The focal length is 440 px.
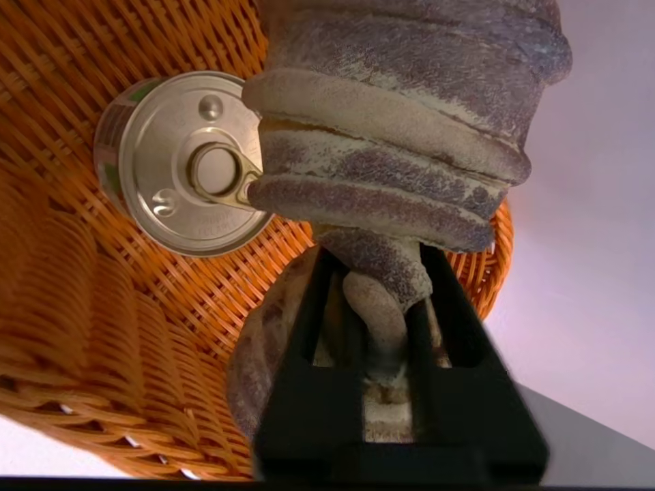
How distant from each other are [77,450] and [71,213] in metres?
0.11

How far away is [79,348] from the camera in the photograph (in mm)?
122

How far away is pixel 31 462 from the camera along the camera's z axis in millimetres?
192

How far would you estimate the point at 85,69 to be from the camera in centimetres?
16.2

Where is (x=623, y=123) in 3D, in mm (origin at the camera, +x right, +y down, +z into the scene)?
(137, -57, 201)

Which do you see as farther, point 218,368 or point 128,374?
point 218,368

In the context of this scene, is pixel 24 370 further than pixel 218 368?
No

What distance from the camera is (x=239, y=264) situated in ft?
0.74

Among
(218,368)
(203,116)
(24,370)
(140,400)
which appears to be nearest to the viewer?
(24,370)

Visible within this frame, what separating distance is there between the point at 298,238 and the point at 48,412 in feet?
0.51

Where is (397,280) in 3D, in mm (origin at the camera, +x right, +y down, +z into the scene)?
(14, 7, 87)

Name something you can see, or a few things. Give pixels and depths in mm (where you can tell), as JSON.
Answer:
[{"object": "bread roll", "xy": [400, 129]}, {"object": "tin can", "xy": [190, 163], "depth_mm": 157}]

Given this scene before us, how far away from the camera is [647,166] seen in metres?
0.20

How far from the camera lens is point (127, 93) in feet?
0.54

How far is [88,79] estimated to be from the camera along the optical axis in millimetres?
163

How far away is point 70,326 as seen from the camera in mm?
124

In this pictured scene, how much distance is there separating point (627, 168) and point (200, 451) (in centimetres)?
22.5

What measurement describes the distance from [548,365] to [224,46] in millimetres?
335
